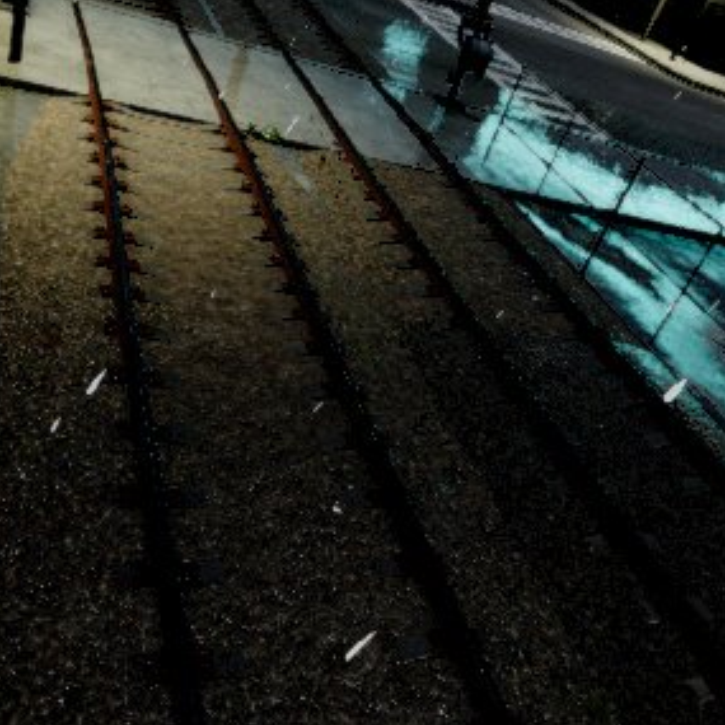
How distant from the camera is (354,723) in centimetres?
533

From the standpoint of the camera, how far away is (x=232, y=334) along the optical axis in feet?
28.3

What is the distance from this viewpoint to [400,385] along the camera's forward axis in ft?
29.5

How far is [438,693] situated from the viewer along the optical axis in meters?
5.73

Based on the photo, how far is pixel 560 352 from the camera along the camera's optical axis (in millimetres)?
10860

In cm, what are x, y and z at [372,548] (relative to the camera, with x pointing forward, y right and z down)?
(670, 9, 154)

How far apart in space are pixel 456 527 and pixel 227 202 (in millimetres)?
6111

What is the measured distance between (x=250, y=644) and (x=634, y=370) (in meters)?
6.90

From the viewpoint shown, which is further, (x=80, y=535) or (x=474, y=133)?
(x=474, y=133)

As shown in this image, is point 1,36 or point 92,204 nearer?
point 92,204

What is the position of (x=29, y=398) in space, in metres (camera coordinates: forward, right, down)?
(6.96, -2.81, 0.31)

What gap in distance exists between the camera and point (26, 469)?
632cm

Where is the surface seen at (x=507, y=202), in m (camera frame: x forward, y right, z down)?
(15.70, 2.81, -3.07)

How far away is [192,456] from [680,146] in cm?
2473

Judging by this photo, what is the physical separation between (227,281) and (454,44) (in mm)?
21556

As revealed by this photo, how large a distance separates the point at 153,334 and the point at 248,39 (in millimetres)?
13173

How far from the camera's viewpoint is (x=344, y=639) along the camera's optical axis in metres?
5.86

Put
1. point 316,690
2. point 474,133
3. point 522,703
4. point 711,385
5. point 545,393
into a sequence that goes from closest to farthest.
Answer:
point 316,690, point 522,703, point 545,393, point 711,385, point 474,133

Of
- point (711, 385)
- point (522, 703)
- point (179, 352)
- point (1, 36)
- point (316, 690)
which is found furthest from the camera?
point (1, 36)

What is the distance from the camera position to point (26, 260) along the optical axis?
28.3 feet

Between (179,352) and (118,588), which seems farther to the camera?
(179,352)

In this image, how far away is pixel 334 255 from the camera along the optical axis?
11160 millimetres

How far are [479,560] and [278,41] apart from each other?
15.1 metres
